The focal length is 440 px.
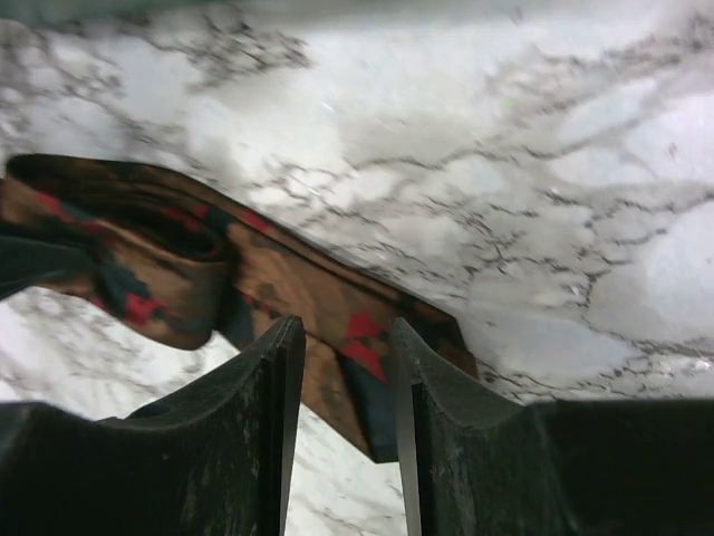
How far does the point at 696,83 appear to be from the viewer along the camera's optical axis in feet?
0.406

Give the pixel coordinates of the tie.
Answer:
[167,239]

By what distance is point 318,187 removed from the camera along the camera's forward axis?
190mm

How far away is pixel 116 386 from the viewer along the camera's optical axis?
303 millimetres

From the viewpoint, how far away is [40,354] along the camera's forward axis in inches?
13.62

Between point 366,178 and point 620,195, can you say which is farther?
point 366,178

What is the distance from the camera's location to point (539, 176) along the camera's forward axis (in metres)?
0.148

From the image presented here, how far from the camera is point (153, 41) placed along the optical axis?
0.216m

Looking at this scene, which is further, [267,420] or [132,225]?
[132,225]

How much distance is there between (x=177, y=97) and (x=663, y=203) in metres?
0.213

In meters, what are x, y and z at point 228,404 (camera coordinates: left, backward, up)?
(0.023, -0.075, -0.023)

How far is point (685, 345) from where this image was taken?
13.9 cm

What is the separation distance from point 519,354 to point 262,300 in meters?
0.116

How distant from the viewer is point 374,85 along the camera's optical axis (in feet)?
0.553

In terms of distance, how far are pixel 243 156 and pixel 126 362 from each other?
175mm

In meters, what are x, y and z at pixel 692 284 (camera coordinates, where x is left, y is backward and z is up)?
(-0.104, -0.135, -0.004)

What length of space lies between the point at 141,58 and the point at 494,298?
21.1 cm

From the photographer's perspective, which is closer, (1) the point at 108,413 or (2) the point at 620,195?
(2) the point at 620,195
